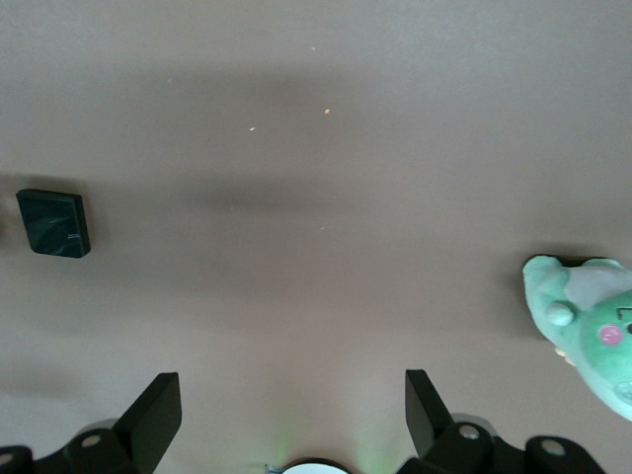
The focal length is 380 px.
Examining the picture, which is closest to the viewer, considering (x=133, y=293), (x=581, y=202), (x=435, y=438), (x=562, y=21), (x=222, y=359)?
(x=435, y=438)

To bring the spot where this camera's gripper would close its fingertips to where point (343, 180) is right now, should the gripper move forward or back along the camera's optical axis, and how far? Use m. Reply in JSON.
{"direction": "forward", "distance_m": 0.265}

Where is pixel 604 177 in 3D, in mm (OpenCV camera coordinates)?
(302, -65, 399)

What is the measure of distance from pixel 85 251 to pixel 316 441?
1.497 ft

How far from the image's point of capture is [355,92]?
387 mm

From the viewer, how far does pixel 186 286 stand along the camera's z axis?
51.3 centimetres

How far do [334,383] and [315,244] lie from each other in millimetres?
230

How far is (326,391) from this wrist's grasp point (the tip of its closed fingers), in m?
0.443

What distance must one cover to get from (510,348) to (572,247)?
0.517 ft

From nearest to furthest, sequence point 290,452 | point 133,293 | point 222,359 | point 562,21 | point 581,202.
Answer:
point 562,21 < point 581,202 < point 133,293 < point 222,359 < point 290,452

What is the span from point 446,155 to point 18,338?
671 millimetres

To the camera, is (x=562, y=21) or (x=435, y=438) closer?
(x=435, y=438)

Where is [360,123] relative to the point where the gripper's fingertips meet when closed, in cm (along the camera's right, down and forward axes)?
(5.5, -18.0, 23.6)

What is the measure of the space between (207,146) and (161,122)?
5.6 cm

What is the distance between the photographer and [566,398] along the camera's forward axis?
0.535 metres

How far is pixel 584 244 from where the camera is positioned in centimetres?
43.4

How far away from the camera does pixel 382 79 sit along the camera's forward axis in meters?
0.379

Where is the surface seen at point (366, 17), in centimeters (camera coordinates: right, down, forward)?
(4.6, -20.8, 35.7)

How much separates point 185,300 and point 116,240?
11.9 cm

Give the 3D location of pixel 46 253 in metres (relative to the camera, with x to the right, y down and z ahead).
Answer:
(-0.353, 0.019, 0.492)

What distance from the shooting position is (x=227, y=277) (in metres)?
0.500

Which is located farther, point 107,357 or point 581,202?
point 107,357

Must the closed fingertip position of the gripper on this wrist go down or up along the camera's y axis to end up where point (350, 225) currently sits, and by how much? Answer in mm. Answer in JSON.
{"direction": "up", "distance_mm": 75}

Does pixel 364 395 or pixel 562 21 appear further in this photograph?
pixel 364 395

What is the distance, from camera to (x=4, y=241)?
0.508 m

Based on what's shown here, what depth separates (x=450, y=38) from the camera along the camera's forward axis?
1.174 feet

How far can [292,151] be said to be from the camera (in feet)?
1.378
